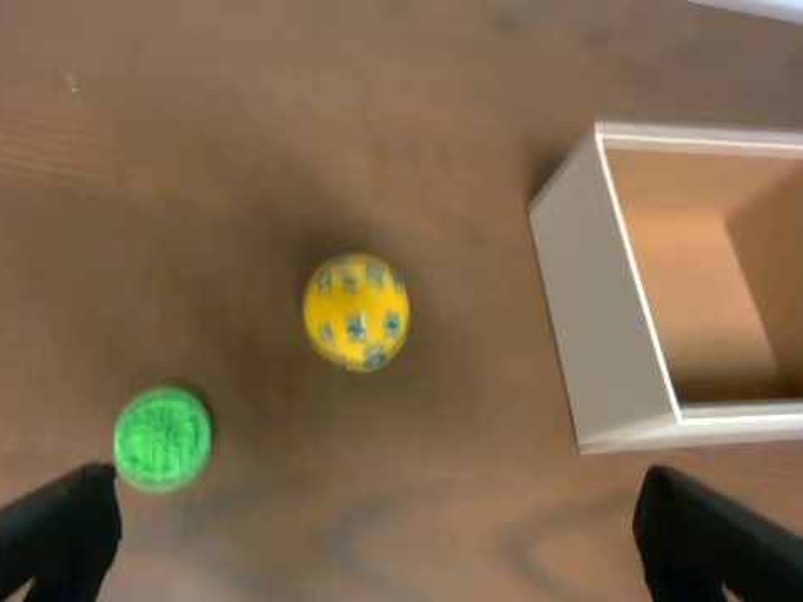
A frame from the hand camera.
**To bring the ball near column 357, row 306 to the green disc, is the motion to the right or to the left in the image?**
left

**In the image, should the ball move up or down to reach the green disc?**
down

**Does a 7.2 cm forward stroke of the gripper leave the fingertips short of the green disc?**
yes

